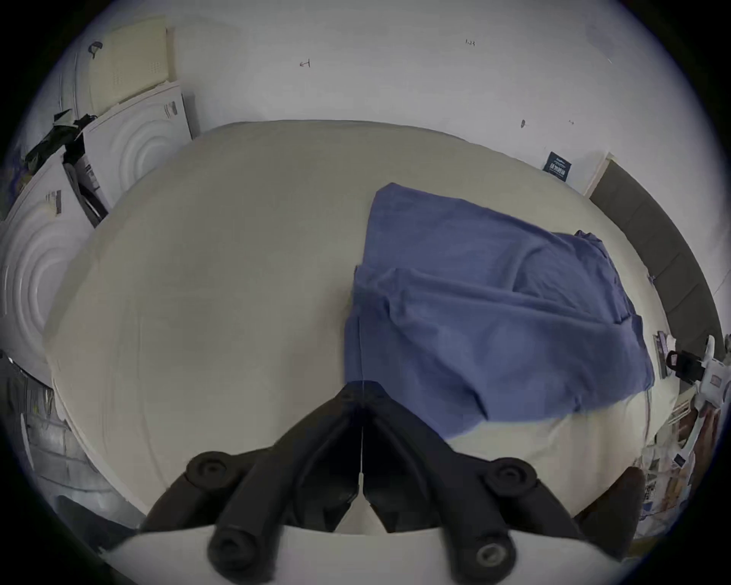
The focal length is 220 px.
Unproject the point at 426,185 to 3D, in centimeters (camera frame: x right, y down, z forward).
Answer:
(11.8, -21.2, 37.9)

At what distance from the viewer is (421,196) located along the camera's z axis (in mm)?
338

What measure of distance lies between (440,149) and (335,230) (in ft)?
1.759

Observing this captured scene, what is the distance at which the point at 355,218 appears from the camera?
293 mm

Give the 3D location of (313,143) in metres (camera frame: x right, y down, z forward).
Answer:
(-0.140, -0.402, 0.481)

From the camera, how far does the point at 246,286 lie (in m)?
0.216

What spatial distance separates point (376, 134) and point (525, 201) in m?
0.494

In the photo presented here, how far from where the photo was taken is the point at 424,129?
0.730 meters

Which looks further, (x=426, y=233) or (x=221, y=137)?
(x=221, y=137)

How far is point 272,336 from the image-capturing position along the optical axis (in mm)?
191

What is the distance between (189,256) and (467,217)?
16.88 inches

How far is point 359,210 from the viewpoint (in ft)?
1.003

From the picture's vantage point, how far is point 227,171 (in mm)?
376

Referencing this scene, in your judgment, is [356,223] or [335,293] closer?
[335,293]

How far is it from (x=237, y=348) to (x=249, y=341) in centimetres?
1.4

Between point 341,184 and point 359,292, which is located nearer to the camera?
point 359,292

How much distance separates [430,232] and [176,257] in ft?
1.208

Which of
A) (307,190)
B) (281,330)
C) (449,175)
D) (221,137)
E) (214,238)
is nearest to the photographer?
(281,330)

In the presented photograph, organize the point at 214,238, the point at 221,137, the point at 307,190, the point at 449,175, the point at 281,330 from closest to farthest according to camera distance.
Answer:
the point at 281,330, the point at 214,238, the point at 307,190, the point at 449,175, the point at 221,137

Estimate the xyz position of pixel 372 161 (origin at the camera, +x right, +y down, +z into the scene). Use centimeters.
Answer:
(1.6, -29.4, 42.4)

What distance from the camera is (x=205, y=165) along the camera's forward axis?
40.3 cm

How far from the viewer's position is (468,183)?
420 millimetres

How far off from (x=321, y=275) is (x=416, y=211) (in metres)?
0.185
